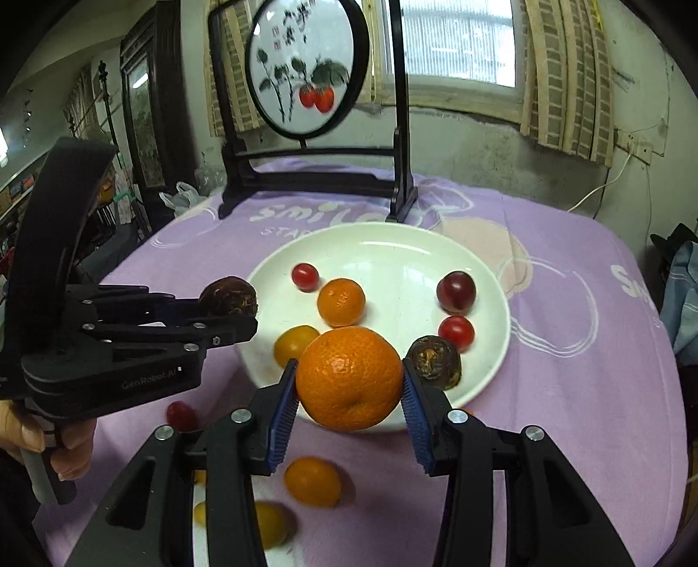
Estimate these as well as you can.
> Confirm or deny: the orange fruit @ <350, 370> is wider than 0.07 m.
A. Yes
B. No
B
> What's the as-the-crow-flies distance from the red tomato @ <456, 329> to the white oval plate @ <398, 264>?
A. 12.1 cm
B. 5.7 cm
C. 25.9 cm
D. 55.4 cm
A
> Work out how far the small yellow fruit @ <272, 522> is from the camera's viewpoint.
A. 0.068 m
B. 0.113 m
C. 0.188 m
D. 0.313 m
B
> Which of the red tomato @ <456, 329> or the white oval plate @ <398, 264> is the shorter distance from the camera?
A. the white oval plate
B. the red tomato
B
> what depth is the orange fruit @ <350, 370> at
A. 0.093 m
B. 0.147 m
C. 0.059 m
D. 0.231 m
A
